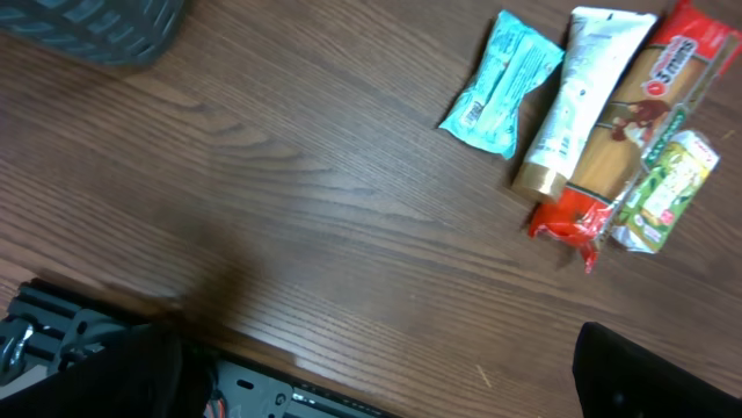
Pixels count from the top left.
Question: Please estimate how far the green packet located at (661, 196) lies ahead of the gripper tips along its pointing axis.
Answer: 30.2 cm

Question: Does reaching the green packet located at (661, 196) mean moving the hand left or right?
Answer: Right

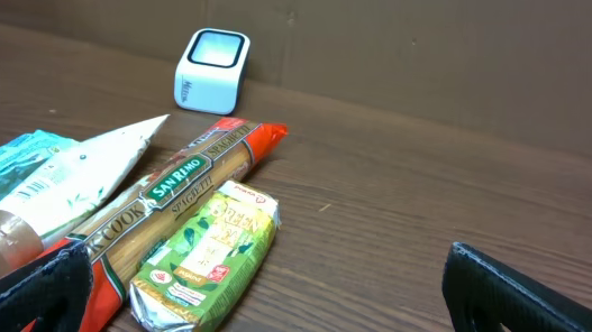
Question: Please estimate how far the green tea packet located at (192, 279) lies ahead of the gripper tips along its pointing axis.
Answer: 11.1 cm

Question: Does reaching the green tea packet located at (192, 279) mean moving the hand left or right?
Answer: Left

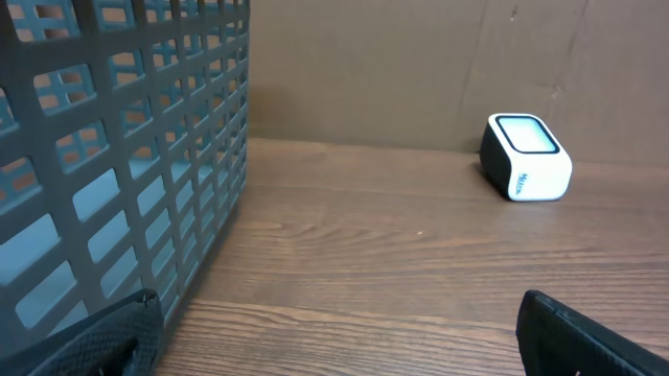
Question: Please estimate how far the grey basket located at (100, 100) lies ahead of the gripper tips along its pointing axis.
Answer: 6.2 cm

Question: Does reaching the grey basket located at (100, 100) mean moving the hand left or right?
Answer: Left

